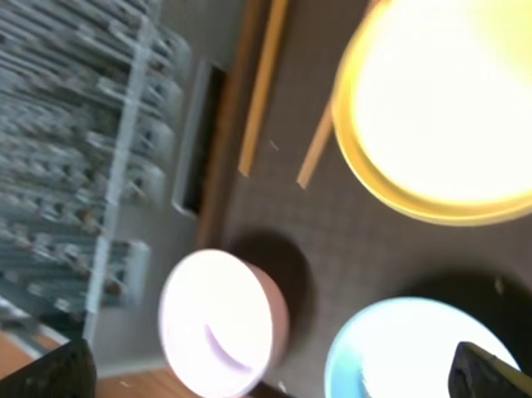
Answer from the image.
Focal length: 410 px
(1) Is the light blue bowl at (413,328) rightward of where the gripper currently is? Yes or no?
Solution: yes
(2) Is the yellow plate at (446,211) rightward of where the gripper currently is? Yes or no?
Solution: yes
(3) 7 cm forward along the gripper axis — would that still leave it short of the light blue bowl? Yes or no?
Solution: yes
(4) How far forward along the approach axis does the yellow plate sit relative to the gripper's fingertips? A rough figure will do.
Solution: 19 cm
